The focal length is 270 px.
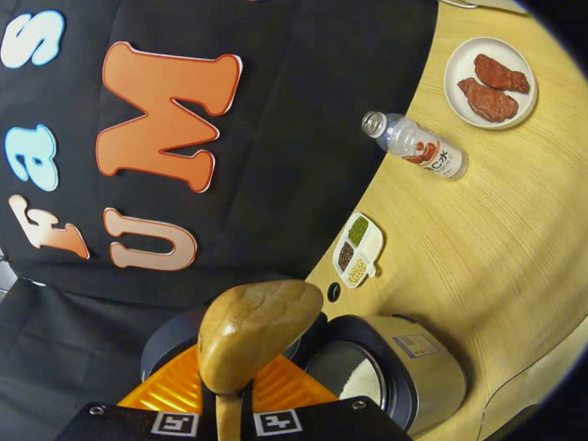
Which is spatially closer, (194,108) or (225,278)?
(194,108)

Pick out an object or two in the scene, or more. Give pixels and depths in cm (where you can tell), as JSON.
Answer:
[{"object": "spoon bowl", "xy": [255, 331], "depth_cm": 7.8}, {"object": "cooker", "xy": [396, 377], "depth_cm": 21.3}, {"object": "plate", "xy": [489, 84]}, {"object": "bottle", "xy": [417, 147], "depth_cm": 33.2}]

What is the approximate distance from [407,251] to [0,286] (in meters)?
1.667

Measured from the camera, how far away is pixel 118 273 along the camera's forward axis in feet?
2.326

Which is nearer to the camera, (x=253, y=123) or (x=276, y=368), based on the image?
(x=276, y=368)

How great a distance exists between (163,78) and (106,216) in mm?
454

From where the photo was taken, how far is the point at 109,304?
738mm

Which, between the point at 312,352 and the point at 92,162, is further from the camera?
the point at 92,162

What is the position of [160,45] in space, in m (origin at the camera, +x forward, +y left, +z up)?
(0.373, 0.229, 0.396)

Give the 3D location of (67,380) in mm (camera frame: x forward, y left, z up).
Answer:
(555, 779, -712)

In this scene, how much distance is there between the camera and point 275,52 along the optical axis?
0.429 meters

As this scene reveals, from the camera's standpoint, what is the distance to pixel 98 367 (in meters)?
0.668

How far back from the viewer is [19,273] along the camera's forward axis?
0.662 m

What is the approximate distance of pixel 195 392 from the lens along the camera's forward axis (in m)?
0.080

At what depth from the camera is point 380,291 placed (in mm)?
521

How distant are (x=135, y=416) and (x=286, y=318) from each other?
64 millimetres

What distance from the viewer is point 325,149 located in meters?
0.596

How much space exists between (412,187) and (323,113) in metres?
0.251
